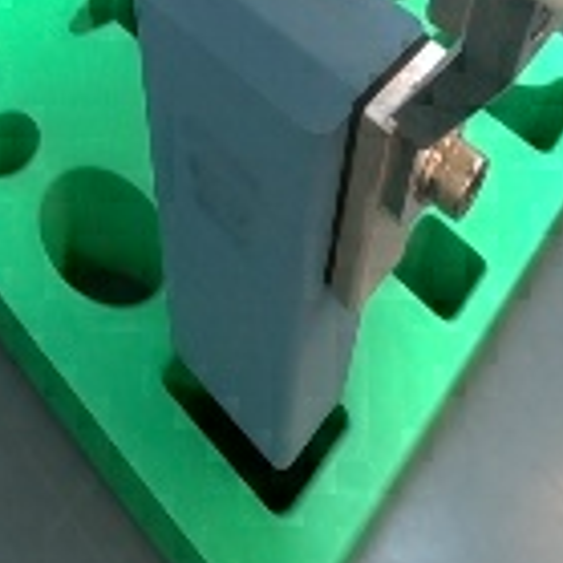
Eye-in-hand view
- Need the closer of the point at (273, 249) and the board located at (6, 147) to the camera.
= point at (273, 249)
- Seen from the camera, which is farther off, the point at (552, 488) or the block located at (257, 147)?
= point at (552, 488)
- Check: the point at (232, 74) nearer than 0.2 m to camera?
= Yes
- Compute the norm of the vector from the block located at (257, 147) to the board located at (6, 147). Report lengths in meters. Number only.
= 0.173
